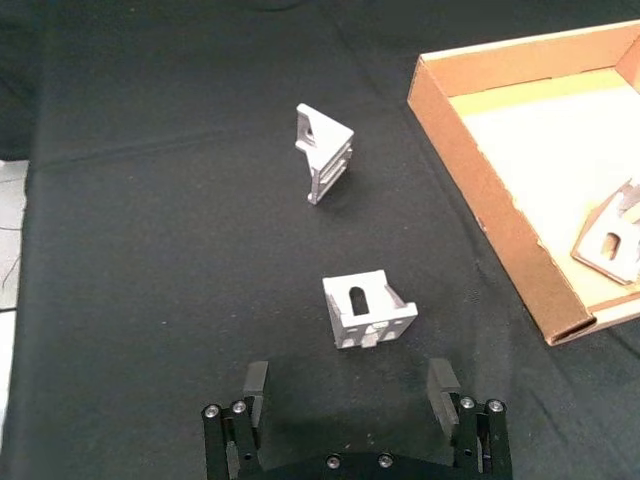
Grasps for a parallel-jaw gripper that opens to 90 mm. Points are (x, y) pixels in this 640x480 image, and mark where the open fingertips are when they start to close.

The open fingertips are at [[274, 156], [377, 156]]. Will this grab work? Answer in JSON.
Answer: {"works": true}

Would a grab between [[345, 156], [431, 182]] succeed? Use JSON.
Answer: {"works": false, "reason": "finger_hits_object"}

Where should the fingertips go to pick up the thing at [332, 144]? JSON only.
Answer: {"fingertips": [[294, 166], [365, 158]]}

